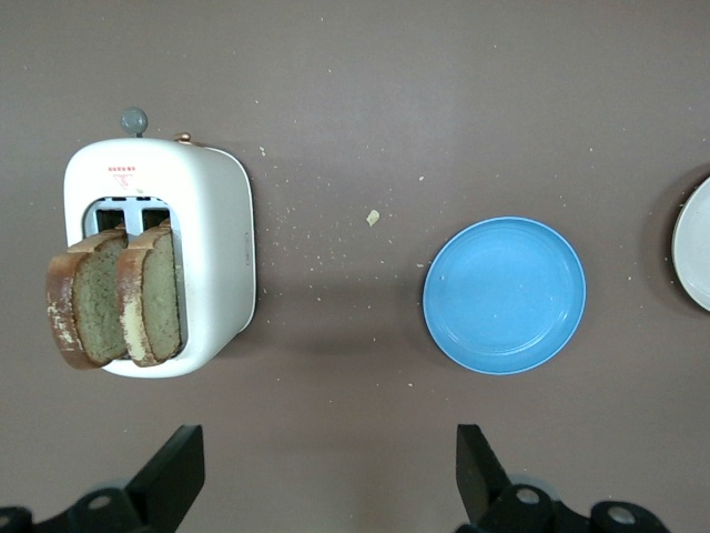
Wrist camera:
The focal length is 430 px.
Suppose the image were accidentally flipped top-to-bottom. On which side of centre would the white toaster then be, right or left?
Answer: left
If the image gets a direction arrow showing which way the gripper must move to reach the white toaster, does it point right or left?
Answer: left
